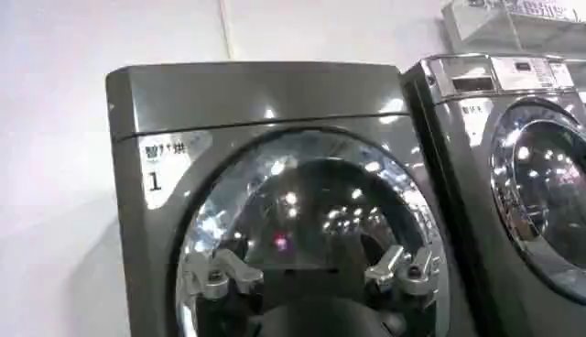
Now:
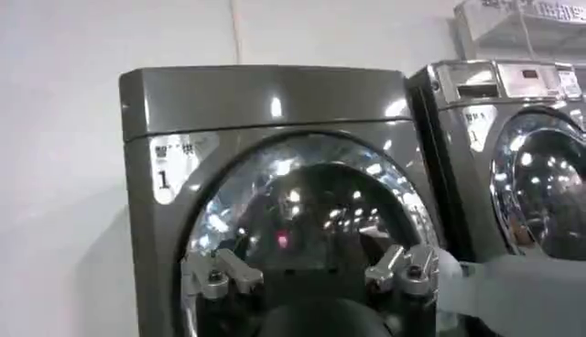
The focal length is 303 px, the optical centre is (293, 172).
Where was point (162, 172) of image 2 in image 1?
[153, 173]
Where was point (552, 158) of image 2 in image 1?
[549, 151]
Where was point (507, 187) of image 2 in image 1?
[507, 181]
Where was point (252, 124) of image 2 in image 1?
[246, 121]
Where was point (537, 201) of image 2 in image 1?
[537, 195]
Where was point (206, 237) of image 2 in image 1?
[201, 239]
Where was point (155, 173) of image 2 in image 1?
[145, 174]
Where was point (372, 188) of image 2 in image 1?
[371, 185]
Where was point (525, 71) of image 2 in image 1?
[517, 64]
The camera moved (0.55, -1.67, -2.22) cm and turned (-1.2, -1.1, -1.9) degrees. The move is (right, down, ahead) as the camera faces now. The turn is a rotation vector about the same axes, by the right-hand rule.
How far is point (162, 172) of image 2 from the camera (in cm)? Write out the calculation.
Same point in image 1: (153, 173)
Lens distortion: small
With the camera's turn undone = (153, 173) rotated by (1.2, 1.1, 1.9) degrees = (160, 162)
Disparity in y = 162 - 172 = -10 px
Pixels from centre = 162 - 172 = -10 px
Depth = (focal length · move down - pixels from centre · move ahead) / disparity = (303 · (-1.67) - (-10) · (-2.22)) / (-10) = (-506.01 - 22.2) / (-10) = -528.21 / (-10) = 52.8 cm
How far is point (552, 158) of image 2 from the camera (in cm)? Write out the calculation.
Same point in image 1: (549, 151)
Lens distortion: small
With the camera's turn undone = (549, 151) rotated by (1.2, 1.1, 1.9) degrees = (560, 153)
Disparity in x = 560 - 552 = 8 px, too small to triangulate
Depth by eye ≈ 96.1 cm
